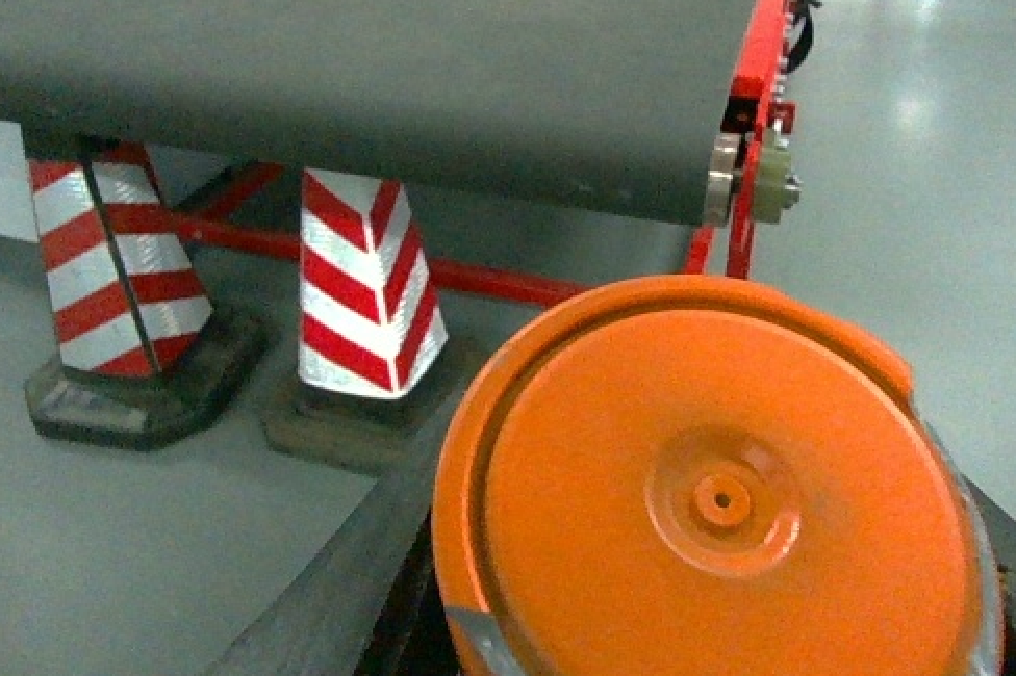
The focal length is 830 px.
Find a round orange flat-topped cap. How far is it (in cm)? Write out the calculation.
Location: (700, 504)
Opposite edges: (438, 491), (956, 491)
Apparent span = 956 - 438 = 518 px
True span ~ 4.3 cm
Distance from the camera = focal length * true span / apparent span = 830 * 4.3 / 518 = 6.9 cm
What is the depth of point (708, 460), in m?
0.066
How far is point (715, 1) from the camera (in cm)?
105.1
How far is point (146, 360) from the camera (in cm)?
144.3
